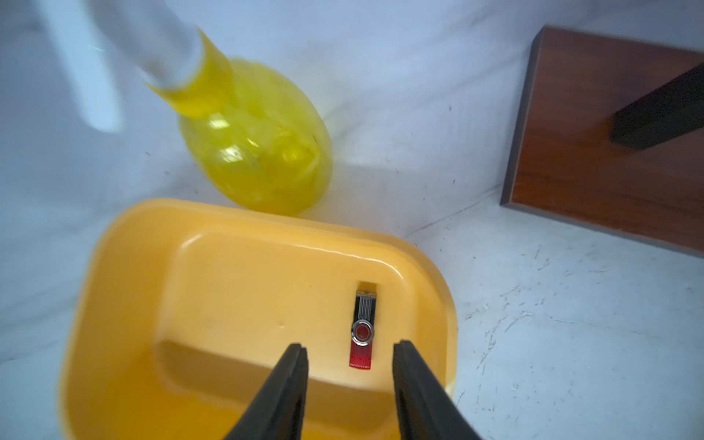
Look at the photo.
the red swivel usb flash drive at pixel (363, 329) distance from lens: 19.6cm
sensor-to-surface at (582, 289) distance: 19.7cm
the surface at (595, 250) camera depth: 19.9cm
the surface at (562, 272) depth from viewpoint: 20.0cm
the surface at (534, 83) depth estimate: 20.4cm
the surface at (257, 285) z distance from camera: 22.0cm
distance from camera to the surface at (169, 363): 21.9cm
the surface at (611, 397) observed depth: 18.5cm
